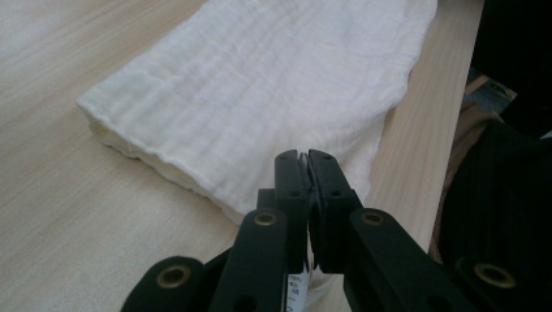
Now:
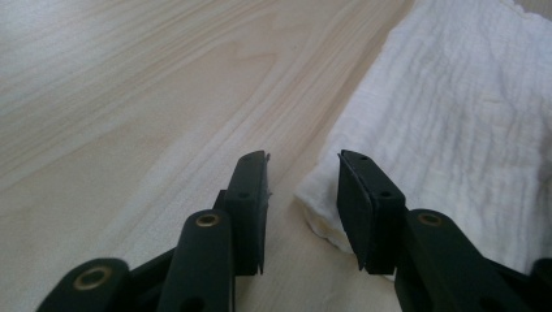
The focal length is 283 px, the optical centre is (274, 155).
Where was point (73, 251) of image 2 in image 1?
out of view
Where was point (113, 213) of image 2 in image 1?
out of view
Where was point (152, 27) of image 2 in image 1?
out of view
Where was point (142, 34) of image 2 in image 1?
out of view
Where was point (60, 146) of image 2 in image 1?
out of view
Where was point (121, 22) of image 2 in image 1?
out of view
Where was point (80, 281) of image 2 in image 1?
on the gripper
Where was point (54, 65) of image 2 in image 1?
out of view
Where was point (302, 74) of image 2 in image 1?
out of view
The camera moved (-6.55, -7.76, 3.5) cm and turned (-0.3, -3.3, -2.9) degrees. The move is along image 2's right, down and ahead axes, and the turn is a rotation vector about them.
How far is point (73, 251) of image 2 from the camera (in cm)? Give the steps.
Match in image 1: out of view, so can't triangulate
Depth by eye ≈ 9.5 cm
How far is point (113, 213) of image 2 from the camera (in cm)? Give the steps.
Match in image 1: out of view, so can't triangulate
Depth by eye ≈ 10.3 cm
